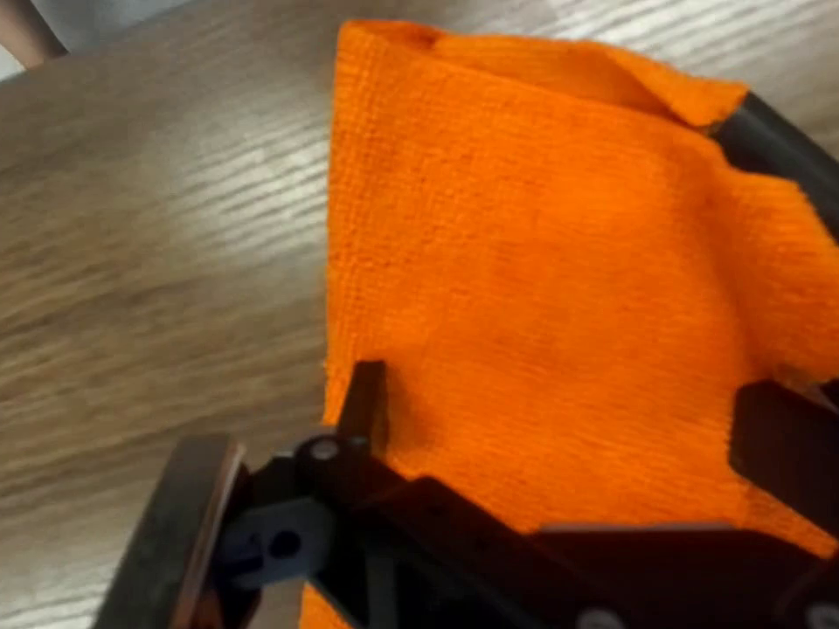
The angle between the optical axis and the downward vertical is 12°.
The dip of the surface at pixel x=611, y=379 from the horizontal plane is 3°.
